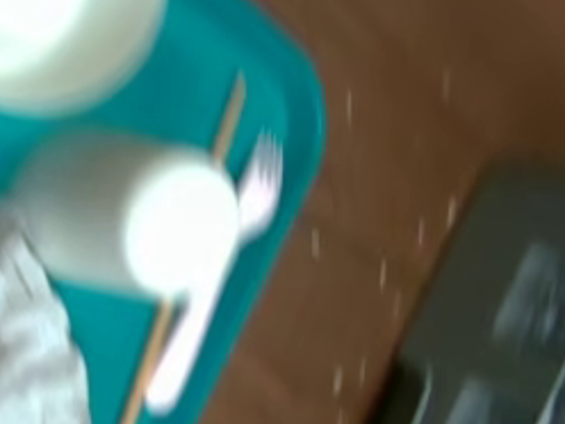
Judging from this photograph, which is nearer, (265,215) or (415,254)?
(265,215)

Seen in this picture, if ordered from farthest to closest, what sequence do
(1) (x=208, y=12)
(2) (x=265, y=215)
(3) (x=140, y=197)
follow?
1. (2) (x=265, y=215)
2. (1) (x=208, y=12)
3. (3) (x=140, y=197)

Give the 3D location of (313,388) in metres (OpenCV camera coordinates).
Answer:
(0.018, 0.112, 0.480)

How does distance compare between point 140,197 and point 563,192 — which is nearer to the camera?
point 140,197

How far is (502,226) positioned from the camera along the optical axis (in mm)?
534

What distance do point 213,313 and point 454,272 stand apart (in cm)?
20.1

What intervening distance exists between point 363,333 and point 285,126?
15.9 centimetres

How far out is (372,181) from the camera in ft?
1.600

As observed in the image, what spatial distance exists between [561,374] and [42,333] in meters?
0.311

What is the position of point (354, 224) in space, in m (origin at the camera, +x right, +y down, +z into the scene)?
(0.042, 0.008, 0.482)

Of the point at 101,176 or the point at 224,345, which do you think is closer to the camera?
the point at 101,176

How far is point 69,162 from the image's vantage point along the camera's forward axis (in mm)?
301

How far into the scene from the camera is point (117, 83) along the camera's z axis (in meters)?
0.347

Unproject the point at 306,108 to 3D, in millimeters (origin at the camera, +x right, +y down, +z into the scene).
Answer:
(11, -56, 418)

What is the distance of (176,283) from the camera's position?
0.933 ft

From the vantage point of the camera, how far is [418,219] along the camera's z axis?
20.68 inches

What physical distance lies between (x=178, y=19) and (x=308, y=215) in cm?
14.5

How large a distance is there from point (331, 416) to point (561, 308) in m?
0.152

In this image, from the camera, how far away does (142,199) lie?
0.269m

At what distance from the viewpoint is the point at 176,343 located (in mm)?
387

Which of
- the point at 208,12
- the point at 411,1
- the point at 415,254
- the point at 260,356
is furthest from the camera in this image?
the point at 415,254

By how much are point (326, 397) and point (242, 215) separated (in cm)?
15.6

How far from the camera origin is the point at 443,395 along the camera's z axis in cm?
49.6
